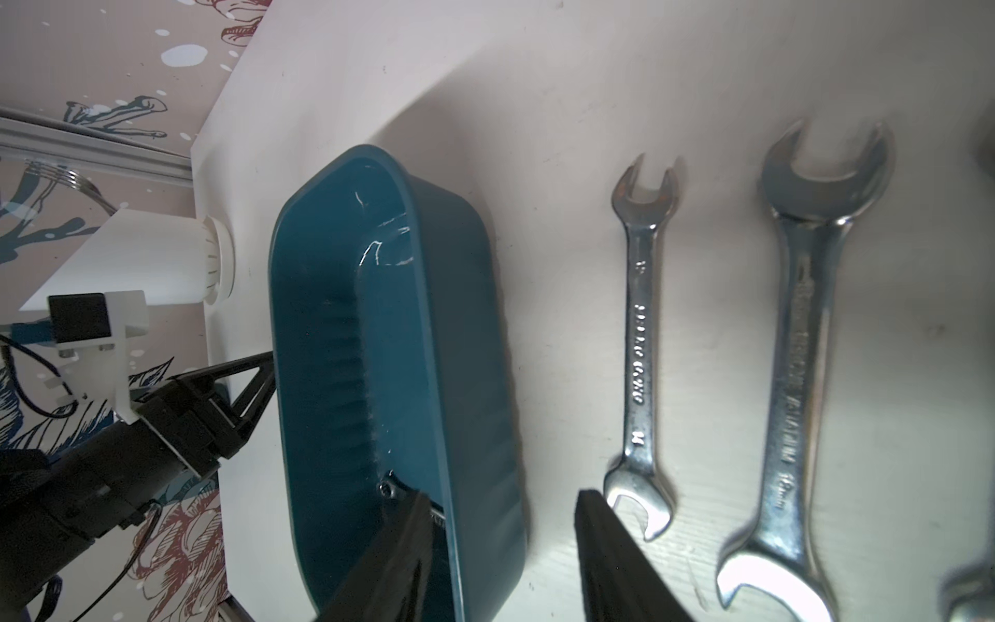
(1) How far does the arm still need to advance before the fingertips are even with the wrench @ (x=768, y=560) in metres?
Solution: Roughly 0.013 m.
(2) Up-down offset from the TCP line to the wrench @ (x=768, y=560), per the wrist camera in metres?
Solution: 0.044 m down in the tool frame.
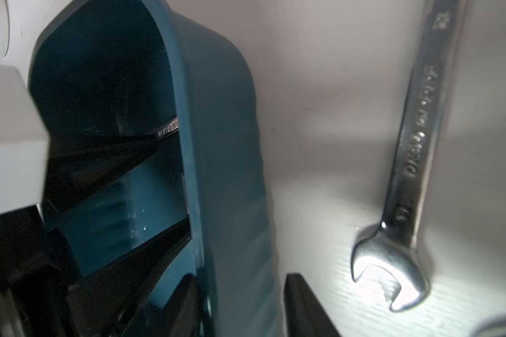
(3) How far does the arm still need to advance before the fingertips are even with the dark teal storage box @ (x=107, y=70) in metres?
Solution: Roughly 0.123 m.
(4) Up-down offset from the TCP line to the dark teal storage box @ (x=107, y=70), per the wrist camera in metres?
Solution: 0.048 m up in the tool frame.
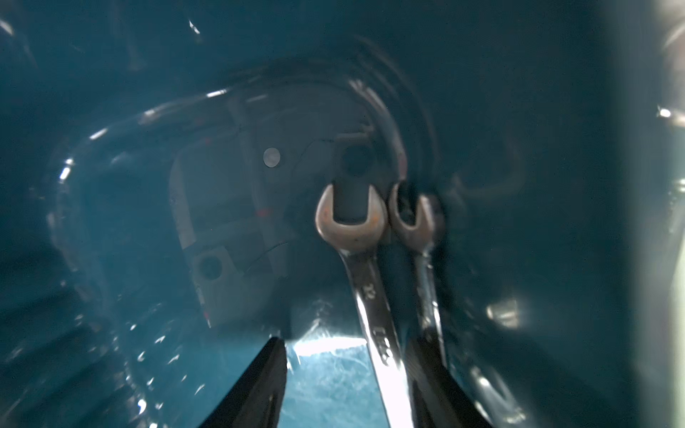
(5) How far does the arm still need to advance before the fingertips are even with the wrench @ (x=355, y=239) in metres?
Solution: Roughly 0.011 m.
(6) Up-down offset from the TCP line to the wrench @ (x=355, y=239), per the wrist camera in metres?
Solution: 0.041 m up in the tool frame.
